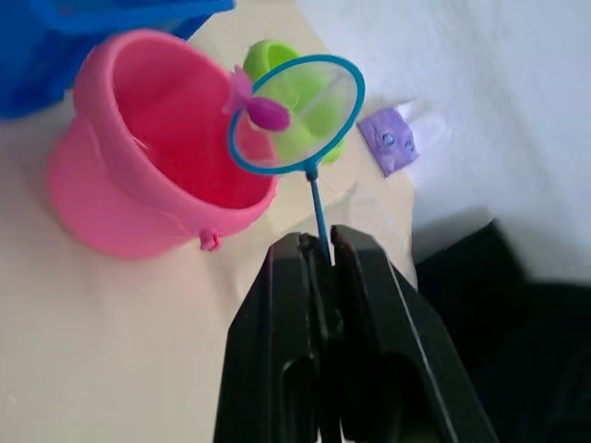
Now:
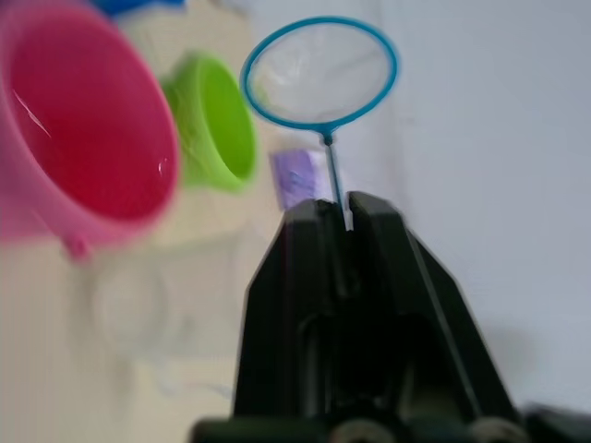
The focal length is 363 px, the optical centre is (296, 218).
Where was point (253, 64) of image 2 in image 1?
moved
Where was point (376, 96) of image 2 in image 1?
moved
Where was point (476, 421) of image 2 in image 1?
on the gripper
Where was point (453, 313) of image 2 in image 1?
on the gripper
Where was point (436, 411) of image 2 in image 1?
on the gripper
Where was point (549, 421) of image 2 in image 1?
on the gripper
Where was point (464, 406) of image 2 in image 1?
on the gripper
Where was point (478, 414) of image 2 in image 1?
on the gripper
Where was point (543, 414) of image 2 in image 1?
on the gripper
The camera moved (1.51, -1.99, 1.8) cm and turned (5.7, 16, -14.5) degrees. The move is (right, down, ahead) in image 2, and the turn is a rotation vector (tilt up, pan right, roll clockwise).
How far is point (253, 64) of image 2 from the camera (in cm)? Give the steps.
Same point in image 1: it moved, so can't triangulate
Depth ≈ 15.6 cm
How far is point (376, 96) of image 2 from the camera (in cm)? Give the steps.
Same point in image 1: it moved, so can't triangulate
Depth ≈ 16.1 cm
